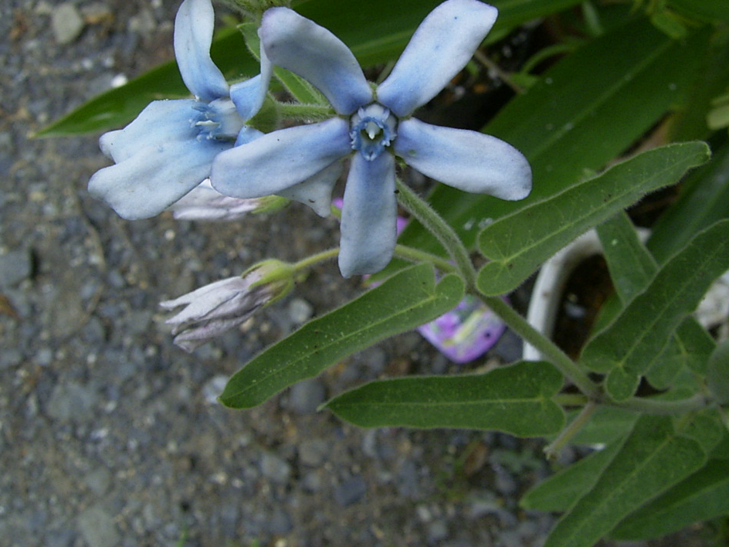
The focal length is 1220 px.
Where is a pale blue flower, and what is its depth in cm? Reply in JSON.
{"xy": [373, 129], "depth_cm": 13.7}
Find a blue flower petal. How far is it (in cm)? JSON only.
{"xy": [280, 158], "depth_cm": 13.1}
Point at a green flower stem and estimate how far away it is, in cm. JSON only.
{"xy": [492, 302], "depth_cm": 16.2}
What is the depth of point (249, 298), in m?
0.161
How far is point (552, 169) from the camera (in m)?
0.235
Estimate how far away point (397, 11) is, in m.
0.227
